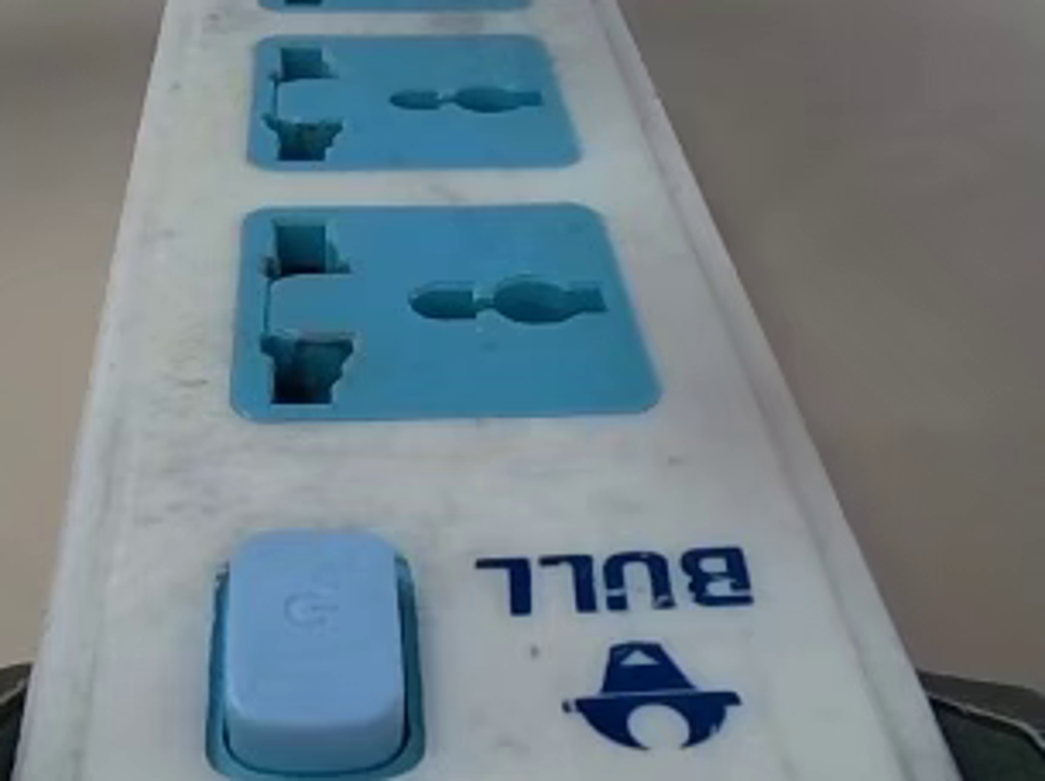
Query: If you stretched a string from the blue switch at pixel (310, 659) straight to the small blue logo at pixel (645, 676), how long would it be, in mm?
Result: 20 millimeters.
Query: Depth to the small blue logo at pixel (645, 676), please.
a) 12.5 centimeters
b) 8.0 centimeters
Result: b
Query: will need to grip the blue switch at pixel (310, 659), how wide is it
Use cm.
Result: 1.1 centimeters.
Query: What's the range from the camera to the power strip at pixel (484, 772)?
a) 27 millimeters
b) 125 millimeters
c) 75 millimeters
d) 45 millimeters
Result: c
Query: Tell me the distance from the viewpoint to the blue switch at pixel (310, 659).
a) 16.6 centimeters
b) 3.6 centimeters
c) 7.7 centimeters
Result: c
